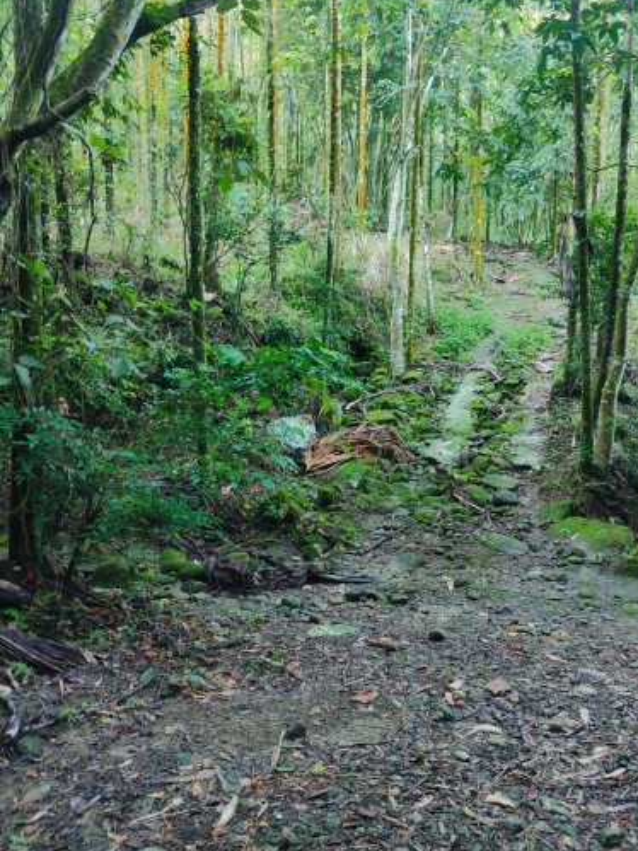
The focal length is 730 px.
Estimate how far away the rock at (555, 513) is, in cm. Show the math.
Endpoints: (538, 518), (571, 505)
Actual size: about 35.2 cm
Size in pixels = sqrt((571 - 538)^2 + (518 - 505)^2) = 35 px
Depth = focal length * actual size / size in pixels = 730 * 35.2 / 35 = 734.2 cm
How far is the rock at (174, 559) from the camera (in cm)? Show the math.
Endpoints: (158, 563), (190, 563)
Actual size: about 21.1 cm
Size in pixels = 190 - 158 = 32 px
Depth = focal length * actual size / size in pixels = 730 * 21.1 / 32 = 481.3 cm
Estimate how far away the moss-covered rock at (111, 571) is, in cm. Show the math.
Endpoints: (92, 575), (135, 575)
Actual size: about 25.0 cm
Size in pixels = 135 - 92 = 43 px
Depth = focal length * actual size / size in pixels = 730 * 25.0 / 43 = 424.4 cm
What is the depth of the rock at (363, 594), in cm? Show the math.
Endpoints: (343, 595), (378, 595)
Actual size: about 23.3 cm
Size in pixels = 378 - 343 = 35 px
Depth = focal length * actual size / size in pixels = 730 * 23.3 / 35 = 486.0 cm
